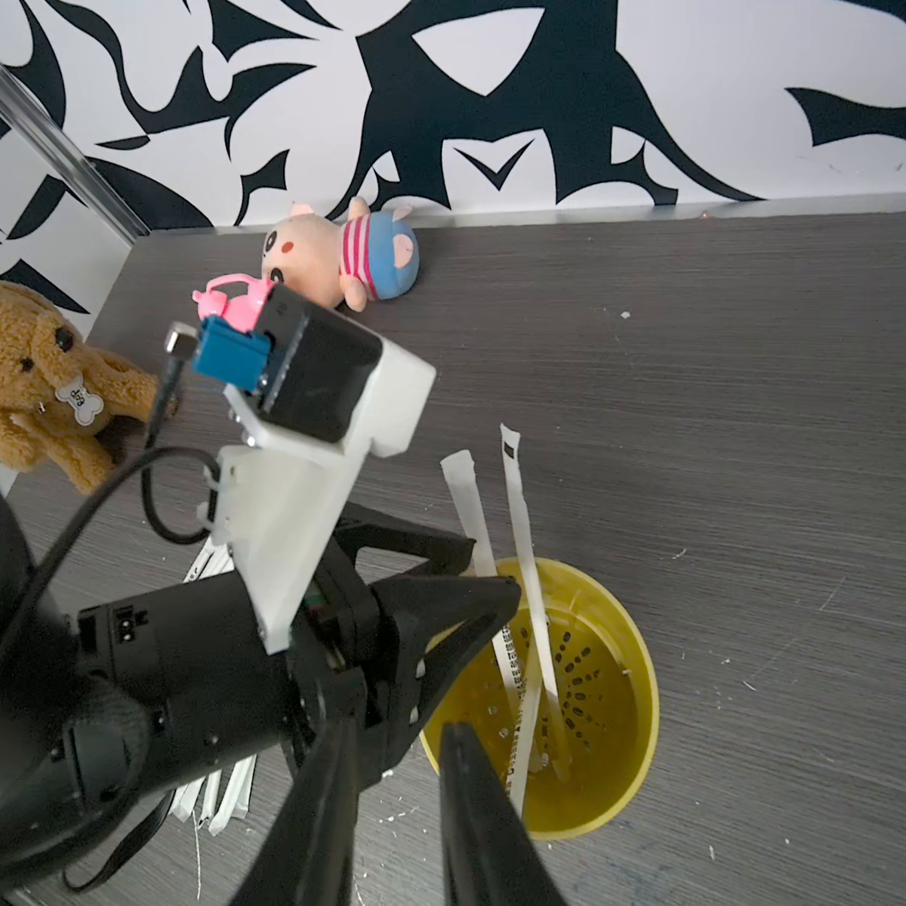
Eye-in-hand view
<question>How far in the gripper's pointing direction does the yellow cup lie beyond the fingertips (cm)? Leave out the unit.</question>
<answer>13.7</answer>
<question>Should the jaws be shifted right to match up with the yellow cup?</question>
<answer>Yes.</answer>
